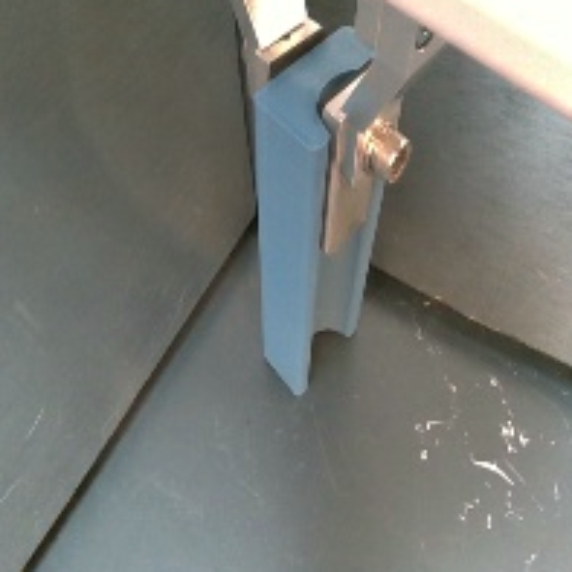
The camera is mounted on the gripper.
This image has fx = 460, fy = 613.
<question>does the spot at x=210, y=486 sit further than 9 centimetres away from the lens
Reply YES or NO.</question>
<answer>YES</answer>
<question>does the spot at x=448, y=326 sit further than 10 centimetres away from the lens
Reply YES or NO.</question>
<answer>YES</answer>
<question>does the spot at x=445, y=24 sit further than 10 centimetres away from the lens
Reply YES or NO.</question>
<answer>NO</answer>
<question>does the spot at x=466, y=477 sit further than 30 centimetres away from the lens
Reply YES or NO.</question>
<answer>NO</answer>
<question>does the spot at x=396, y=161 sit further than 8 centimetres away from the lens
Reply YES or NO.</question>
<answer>YES</answer>
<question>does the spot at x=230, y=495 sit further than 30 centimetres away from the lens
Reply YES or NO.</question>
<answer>NO</answer>
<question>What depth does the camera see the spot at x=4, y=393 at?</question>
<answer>15.4 centimetres from the camera.</answer>
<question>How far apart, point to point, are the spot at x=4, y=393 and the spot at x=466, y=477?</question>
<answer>~16.8 centimetres</answer>
